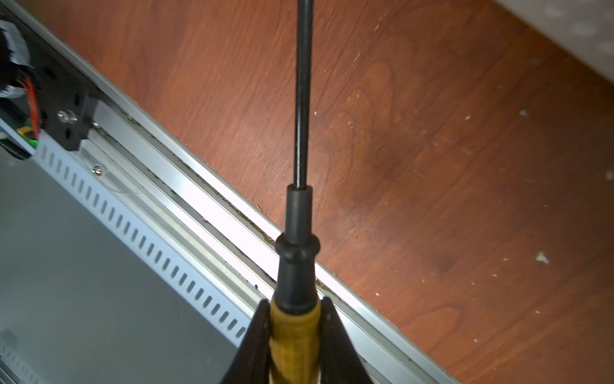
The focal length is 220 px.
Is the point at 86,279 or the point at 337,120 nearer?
the point at 337,120

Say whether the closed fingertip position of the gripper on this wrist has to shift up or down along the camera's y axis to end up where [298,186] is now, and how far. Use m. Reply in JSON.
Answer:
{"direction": "up", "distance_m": 0.051}

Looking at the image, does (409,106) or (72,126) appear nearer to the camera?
(409,106)

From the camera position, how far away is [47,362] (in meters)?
0.323

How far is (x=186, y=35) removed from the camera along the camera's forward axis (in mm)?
170

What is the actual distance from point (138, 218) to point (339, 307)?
0.691 feet

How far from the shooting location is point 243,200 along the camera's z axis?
0.614 feet

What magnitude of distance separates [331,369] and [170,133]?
20.3 cm

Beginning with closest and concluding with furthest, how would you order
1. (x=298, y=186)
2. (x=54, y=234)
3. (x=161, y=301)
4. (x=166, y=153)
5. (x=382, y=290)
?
(x=298, y=186)
(x=382, y=290)
(x=166, y=153)
(x=161, y=301)
(x=54, y=234)

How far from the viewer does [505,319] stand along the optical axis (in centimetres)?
15.5

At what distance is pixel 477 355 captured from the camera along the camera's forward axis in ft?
0.542

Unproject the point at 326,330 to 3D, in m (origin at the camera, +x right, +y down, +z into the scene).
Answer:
(0.010, 0.045, 0.073)

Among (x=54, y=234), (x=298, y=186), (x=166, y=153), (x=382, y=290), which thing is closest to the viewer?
(x=298, y=186)

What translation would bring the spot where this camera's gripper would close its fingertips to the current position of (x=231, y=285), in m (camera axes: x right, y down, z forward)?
(-0.061, 0.037, 0.112)

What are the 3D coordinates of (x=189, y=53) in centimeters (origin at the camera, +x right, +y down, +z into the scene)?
(-8.5, -10.0, 17.2)

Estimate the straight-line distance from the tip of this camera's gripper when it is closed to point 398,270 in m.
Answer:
0.109

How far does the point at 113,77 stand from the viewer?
19.5cm

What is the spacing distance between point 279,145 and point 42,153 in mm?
270

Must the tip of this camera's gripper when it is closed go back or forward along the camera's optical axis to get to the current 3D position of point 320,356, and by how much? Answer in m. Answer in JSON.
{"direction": "back", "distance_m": 0.017}

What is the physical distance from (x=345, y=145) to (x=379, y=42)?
0.209 ft

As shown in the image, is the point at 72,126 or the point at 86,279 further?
the point at 86,279

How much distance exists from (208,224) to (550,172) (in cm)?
25.2

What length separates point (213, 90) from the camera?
174mm

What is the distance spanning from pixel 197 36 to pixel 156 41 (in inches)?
1.54

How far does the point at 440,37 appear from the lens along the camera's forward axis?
0.129 metres

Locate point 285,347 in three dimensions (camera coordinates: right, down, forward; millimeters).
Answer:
(-3, 51, 73)

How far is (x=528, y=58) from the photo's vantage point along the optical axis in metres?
0.121
